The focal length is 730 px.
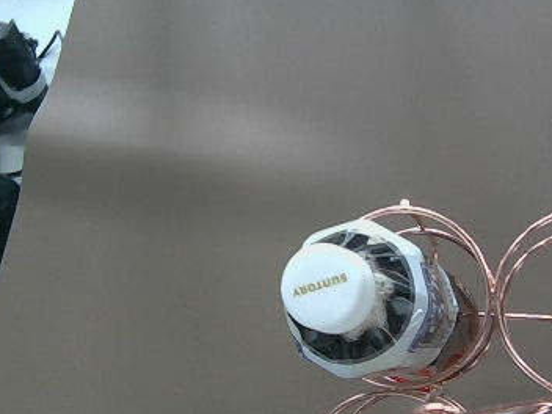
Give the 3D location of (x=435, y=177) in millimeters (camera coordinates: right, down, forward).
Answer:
(121, -22, 550)

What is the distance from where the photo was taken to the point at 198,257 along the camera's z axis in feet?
1.926

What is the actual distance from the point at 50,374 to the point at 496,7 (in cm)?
45.6

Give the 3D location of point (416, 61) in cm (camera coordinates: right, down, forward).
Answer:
(11.1, -11.5, 57.3)

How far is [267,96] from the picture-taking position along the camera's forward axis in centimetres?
60.0

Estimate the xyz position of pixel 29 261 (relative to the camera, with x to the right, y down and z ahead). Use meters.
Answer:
(-0.201, 0.045, 0.625)

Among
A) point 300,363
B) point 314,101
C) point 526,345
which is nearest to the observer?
point 526,345

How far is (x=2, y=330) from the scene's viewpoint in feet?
2.027

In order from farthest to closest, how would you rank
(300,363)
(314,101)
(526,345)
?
(314,101) → (300,363) → (526,345)

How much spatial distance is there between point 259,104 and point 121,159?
123 mm

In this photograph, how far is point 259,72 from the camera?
60.6 cm

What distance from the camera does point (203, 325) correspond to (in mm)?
574

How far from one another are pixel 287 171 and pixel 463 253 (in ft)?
0.500

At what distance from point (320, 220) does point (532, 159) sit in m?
0.168

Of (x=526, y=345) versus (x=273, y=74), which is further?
(x=273, y=74)

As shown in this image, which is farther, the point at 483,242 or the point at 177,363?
the point at 177,363

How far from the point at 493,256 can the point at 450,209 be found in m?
0.048

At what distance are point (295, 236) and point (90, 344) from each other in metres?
0.185

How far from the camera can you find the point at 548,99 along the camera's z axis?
21.22 inches

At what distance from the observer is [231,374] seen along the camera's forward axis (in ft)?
1.838

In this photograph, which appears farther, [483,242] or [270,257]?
[270,257]

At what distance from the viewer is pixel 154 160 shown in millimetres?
614

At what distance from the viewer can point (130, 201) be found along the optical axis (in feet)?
2.008
